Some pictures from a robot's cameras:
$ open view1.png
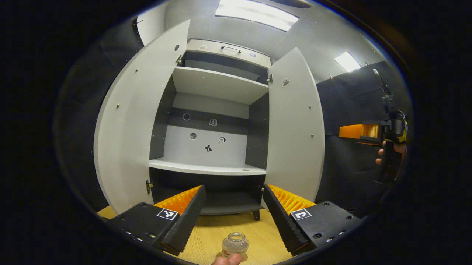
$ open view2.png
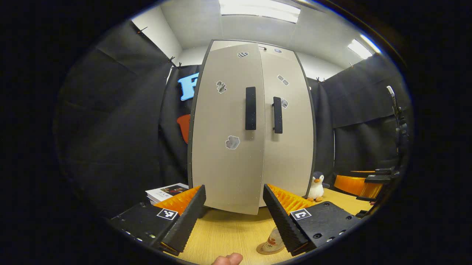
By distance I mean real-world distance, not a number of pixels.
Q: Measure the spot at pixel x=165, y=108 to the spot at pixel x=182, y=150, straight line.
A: My estimate is 39.9 cm.
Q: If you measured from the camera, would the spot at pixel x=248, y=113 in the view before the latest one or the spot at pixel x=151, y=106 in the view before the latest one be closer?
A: It's the spot at pixel x=151, y=106 in the view before the latest one.
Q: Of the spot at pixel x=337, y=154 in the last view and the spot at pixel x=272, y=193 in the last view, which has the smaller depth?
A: The spot at pixel x=272, y=193 in the last view is closer to the camera.
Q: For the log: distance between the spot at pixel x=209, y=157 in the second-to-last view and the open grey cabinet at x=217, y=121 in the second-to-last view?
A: About 23.1 cm.
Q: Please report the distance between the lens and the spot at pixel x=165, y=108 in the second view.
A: The spot at pixel x=165, y=108 in the second view sits about 79.4 cm away.
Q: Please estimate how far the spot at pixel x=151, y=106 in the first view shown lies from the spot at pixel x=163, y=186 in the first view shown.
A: Close to 46.3 cm.
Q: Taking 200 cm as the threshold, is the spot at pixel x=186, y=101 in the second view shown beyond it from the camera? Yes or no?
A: No.
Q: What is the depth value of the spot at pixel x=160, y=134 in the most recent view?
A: Around 77.2 cm.
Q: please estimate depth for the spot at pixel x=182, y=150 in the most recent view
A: 81.4 cm from the camera.
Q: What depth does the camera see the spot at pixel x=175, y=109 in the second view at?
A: Roughly 81.6 cm from the viewpoint.
